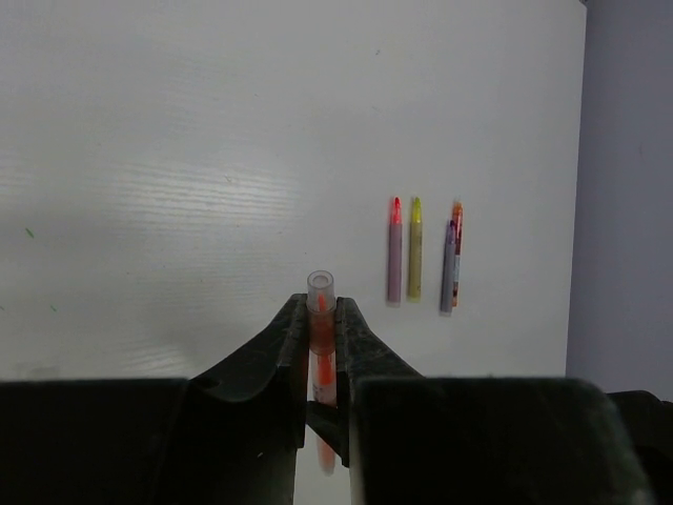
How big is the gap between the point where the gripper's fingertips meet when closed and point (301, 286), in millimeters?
187

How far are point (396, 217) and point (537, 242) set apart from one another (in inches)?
11.76

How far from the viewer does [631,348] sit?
2.120 ft

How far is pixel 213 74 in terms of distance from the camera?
10.89 inches

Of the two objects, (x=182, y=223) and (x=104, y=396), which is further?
(x=182, y=223)

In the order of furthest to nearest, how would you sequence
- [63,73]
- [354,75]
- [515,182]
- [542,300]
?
[542,300] > [515,182] > [354,75] > [63,73]

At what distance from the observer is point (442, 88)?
0.43 meters

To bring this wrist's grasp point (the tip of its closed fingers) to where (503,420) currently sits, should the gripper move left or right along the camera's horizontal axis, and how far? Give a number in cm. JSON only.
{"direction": "right", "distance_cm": 1.8}

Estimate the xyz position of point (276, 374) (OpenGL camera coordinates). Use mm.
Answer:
(-12, -22, -78)

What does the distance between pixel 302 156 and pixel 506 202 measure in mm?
313

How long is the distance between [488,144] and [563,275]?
0.29 m

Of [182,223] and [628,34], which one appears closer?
[182,223]

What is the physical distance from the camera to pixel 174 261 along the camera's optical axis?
269 millimetres

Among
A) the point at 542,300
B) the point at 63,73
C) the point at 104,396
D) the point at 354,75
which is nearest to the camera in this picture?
the point at 104,396

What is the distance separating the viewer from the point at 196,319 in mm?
281

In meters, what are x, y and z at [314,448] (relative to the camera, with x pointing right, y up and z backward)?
(-0.021, -0.165, -0.356)

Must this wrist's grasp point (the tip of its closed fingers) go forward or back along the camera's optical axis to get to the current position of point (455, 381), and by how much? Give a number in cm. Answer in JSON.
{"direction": "back", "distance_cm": 11.6}

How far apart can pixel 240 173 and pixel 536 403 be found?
0.28 meters

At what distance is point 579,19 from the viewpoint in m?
0.63

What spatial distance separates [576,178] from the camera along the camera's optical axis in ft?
2.15

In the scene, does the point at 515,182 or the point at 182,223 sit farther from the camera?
the point at 515,182

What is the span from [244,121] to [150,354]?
0.561 ft

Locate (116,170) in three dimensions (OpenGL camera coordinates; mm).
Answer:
(-133, 52, -244)

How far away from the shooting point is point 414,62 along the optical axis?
400 millimetres

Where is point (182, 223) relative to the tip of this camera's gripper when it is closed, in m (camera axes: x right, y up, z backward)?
(-0.098, 0.039, -0.122)

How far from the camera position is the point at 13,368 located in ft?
0.72

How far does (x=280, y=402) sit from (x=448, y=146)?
42.5 centimetres
